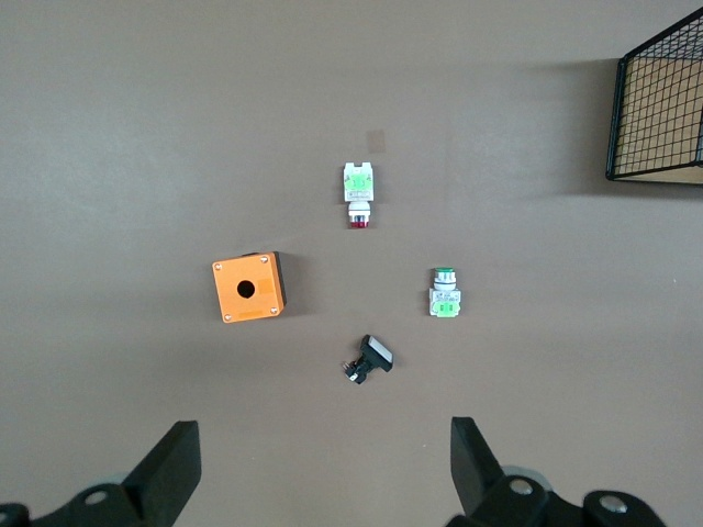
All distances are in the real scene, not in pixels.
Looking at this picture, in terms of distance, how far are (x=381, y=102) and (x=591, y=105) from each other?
0.277m

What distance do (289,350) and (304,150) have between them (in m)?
0.273

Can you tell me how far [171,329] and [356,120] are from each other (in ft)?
1.249

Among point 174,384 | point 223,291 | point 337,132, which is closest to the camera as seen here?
point 223,291

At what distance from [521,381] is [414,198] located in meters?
0.300

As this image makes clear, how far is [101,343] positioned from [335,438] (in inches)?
14.00

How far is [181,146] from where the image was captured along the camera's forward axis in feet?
1.835

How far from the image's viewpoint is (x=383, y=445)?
0.611m

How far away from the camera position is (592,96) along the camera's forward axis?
0.555m

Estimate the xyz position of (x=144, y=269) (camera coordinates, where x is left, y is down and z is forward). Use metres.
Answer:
(0.287, 0.002, 0.579)

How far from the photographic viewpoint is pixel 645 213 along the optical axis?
22.58 inches

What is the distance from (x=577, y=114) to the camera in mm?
558

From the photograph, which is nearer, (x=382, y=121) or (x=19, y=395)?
(x=382, y=121)

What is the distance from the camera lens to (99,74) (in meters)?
0.547

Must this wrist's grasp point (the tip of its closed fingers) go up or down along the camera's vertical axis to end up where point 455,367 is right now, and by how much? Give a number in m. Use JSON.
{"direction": "down", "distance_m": 0.077}

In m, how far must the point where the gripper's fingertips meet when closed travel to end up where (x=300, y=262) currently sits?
0.425

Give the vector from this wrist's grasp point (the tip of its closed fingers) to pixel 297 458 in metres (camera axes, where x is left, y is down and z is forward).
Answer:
(0.073, 0.213, 0.449)

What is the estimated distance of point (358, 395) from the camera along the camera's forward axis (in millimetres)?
602

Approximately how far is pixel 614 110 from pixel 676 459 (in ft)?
1.664

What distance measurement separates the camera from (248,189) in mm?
567

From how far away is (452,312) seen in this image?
0.559m

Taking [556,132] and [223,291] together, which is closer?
[223,291]

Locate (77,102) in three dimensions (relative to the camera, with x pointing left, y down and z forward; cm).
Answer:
(36.3, -21.7, 55.1)

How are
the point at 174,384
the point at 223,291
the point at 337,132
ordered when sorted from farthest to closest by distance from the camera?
the point at 174,384 → the point at 337,132 → the point at 223,291

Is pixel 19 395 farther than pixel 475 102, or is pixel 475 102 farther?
pixel 19 395

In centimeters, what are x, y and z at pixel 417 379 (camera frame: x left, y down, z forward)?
(-8.9, 15.7, 59.9)

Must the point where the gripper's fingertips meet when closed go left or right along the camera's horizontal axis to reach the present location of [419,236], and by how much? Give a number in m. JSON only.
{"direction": "right", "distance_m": 0.097}
